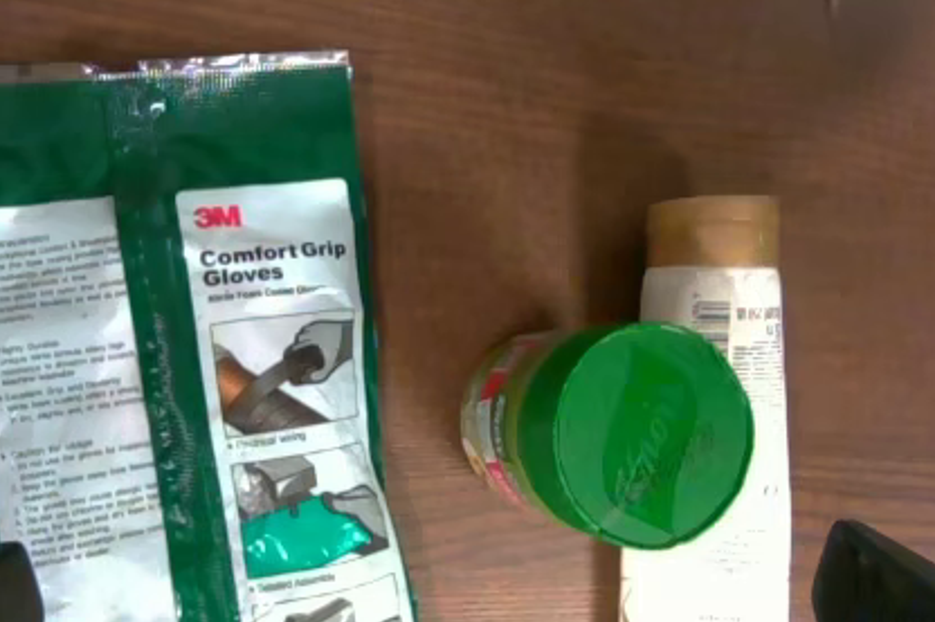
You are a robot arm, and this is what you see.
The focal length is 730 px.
If the picture loses rows of pixels from its bottom, does the cream tube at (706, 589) outlast the green-lidded jar? Answer in JSON. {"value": "no"}
If you ran np.fliplr on the photo, which side would the cream tube appear on, right or left? Answer in JSON. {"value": "left"}
